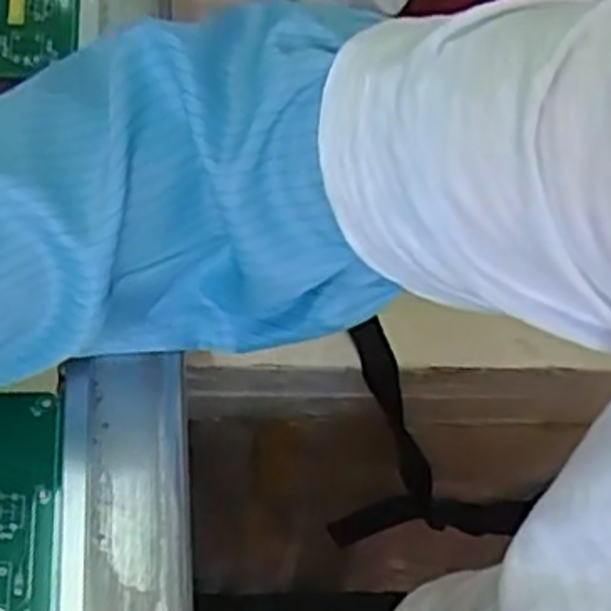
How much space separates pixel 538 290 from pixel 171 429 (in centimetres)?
15.3

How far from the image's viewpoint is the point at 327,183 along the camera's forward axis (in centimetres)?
31.3

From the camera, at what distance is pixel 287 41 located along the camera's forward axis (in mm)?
330

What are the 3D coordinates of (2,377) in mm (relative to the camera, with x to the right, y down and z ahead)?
(-115, 27, 345)

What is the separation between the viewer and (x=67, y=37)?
1.709ft

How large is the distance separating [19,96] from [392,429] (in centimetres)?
48.1

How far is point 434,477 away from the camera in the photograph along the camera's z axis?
0.83 meters

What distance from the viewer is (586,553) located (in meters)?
0.31

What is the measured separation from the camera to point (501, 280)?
305 mm

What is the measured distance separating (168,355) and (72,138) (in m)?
0.11

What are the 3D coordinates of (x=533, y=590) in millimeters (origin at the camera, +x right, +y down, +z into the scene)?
(75, 95, 321)

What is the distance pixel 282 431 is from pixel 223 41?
436 mm

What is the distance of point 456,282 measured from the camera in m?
0.31

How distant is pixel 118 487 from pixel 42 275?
0.296ft

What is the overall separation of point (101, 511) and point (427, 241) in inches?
6.14

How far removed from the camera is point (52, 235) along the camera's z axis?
0.30 m

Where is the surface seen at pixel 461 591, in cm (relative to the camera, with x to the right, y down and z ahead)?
(8.2, 15.4, 51.1)

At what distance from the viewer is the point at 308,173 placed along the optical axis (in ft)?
1.04
